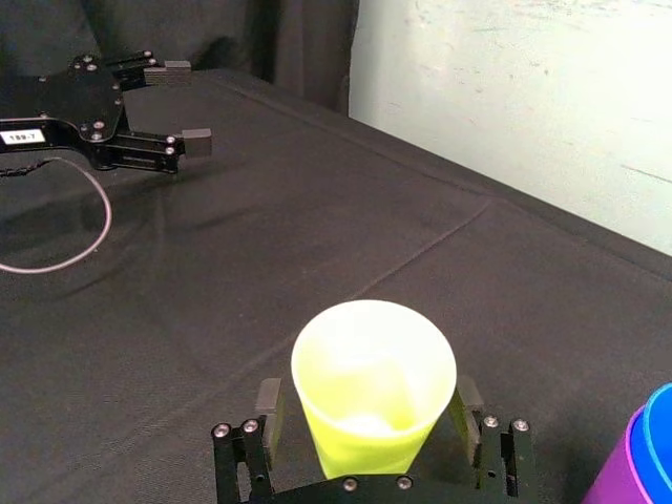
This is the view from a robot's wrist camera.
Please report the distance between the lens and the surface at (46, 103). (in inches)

10.1 in

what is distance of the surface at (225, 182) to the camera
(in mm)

430 mm

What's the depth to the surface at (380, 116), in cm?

89.2 cm

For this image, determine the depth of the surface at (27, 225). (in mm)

366 mm

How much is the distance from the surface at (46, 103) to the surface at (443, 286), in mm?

293 mm

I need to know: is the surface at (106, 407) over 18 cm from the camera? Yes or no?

yes

